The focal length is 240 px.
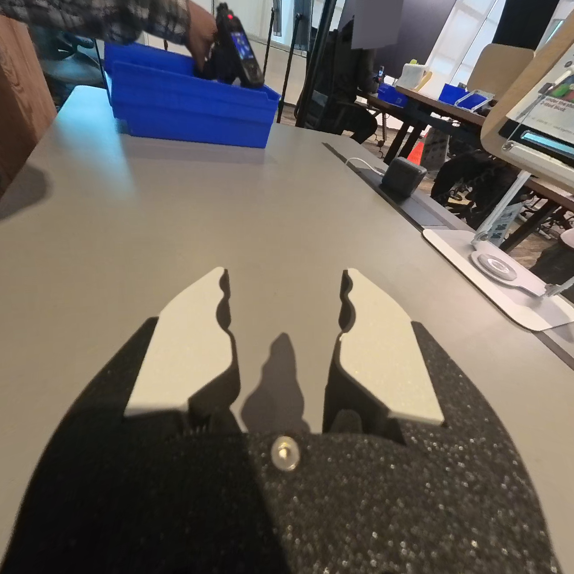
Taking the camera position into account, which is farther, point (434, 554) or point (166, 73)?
point (166, 73)

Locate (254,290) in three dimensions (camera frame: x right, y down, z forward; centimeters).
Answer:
(-3.3, 0.4, 25.1)

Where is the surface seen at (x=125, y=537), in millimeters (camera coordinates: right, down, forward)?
(-26, 40, 39)

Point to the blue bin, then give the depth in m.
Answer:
[192,114], 0.436 m

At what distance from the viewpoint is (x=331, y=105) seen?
6.950ft

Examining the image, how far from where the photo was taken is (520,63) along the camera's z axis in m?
1.371

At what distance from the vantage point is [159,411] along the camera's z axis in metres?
0.060

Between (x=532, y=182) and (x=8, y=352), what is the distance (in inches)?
73.36

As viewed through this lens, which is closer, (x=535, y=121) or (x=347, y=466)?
(x=347, y=466)

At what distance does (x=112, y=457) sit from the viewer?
0.169ft

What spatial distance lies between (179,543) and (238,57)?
0.612 meters

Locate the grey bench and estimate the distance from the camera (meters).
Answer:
(217,217), 0.322 meters

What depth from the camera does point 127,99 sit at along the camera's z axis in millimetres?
380

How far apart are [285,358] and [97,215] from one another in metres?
0.260

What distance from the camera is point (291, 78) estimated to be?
4347 millimetres

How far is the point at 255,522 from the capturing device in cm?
4.1

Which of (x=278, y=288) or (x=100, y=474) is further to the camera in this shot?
(x=278, y=288)

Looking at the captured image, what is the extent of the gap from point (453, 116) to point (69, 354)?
2.350 meters

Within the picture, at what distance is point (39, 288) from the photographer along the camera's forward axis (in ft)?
0.640
